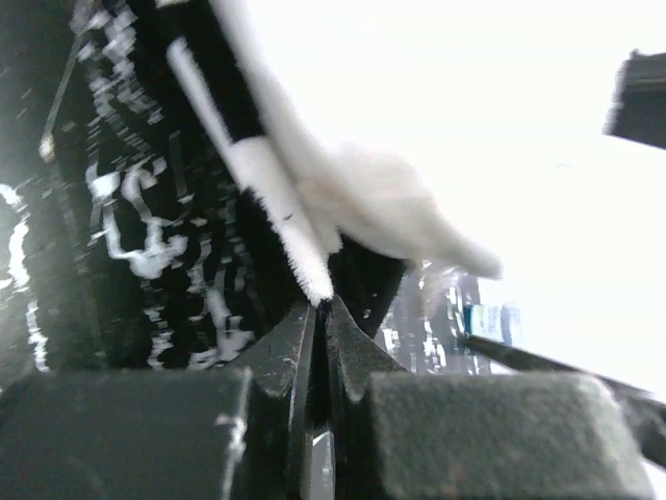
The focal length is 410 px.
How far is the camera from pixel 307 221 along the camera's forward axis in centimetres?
14.1

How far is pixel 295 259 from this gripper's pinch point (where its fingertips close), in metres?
0.023

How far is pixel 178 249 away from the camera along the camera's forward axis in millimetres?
158

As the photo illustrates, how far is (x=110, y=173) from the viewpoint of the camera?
13.9cm

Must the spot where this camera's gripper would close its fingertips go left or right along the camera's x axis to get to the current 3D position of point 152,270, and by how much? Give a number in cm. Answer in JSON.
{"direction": "left", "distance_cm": 6.1}

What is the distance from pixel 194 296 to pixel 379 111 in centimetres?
9.9

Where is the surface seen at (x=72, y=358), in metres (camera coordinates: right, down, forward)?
(-0.076, 0.032, 0.120)

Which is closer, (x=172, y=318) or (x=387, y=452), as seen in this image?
(x=387, y=452)

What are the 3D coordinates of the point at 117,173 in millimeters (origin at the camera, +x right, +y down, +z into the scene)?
(-73, -28, 141)

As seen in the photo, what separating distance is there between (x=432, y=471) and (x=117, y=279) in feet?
0.432

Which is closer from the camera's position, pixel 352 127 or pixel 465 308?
pixel 352 127

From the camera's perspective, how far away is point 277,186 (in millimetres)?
138

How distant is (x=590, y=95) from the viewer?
0.468 feet

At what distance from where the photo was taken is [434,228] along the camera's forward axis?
0.407 feet

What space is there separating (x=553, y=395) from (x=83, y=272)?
0.133 metres

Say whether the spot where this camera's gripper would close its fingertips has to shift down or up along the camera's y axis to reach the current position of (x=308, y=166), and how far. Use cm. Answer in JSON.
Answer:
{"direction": "up", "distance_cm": 4.6}

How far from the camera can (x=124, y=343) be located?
0.442 feet

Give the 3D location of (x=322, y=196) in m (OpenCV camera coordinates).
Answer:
(-0.001, -0.019, 0.136)

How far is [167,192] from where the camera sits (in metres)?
0.157

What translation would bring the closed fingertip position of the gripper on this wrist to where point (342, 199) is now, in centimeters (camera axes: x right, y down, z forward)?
(0.7, -3.6, -1.9)

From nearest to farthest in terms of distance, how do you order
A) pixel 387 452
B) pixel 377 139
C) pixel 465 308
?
1. pixel 387 452
2. pixel 377 139
3. pixel 465 308

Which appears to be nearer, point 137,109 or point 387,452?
point 387,452

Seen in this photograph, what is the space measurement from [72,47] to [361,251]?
122 mm

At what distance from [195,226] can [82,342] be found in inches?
2.41

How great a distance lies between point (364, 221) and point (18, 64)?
11.4 centimetres

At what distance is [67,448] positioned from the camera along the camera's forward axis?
0.030 m

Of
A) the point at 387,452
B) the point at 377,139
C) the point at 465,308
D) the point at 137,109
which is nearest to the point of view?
the point at 387,452
